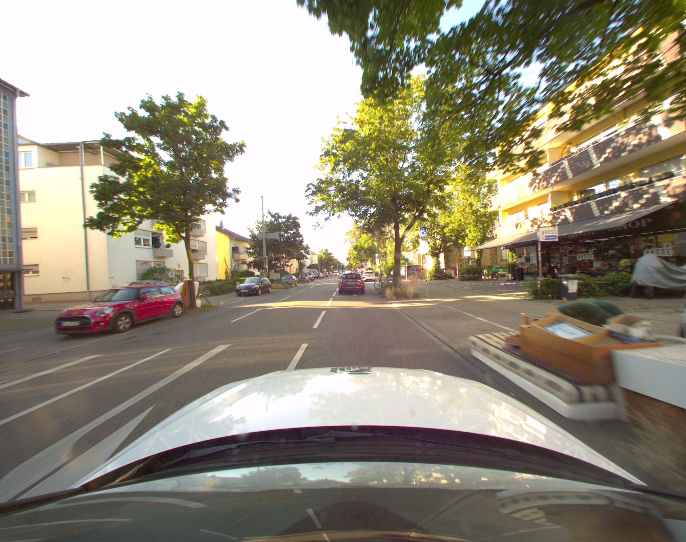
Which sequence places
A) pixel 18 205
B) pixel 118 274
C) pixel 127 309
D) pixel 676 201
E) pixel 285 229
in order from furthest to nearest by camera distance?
pixel 285 229
pixel 118 274
pixel 18 205
pixel 676 201
pixel 127 309

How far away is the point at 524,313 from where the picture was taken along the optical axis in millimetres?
4363

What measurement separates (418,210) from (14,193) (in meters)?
22.4

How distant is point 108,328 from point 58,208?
67.0 ft

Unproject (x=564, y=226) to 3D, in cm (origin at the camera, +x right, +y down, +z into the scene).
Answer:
(1209, -239, 1430)

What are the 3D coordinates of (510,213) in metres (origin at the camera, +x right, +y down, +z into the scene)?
(14.05, -4.74, 22.16)

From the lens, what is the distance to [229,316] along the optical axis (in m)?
10.0

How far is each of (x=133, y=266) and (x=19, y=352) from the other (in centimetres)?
1913

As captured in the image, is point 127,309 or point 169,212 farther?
point 169,212

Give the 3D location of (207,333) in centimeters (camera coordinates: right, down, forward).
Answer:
(-383, 171, 698)

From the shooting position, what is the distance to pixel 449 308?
928 centimetres

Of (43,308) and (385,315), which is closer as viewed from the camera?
(385,315)

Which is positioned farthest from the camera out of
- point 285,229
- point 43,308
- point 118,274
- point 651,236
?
point 285,229

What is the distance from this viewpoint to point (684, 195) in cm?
967

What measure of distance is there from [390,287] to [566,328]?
39.0ft

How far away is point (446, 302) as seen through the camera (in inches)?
420

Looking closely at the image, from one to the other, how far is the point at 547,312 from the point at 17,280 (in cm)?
2315

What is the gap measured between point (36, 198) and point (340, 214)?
2398cm

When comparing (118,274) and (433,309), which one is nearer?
(433,309)

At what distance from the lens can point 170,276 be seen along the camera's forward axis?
26643mm

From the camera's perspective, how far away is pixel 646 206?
10.9 meters

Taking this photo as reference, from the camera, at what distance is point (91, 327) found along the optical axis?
742 centimetres

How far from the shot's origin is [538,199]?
18.9 metres
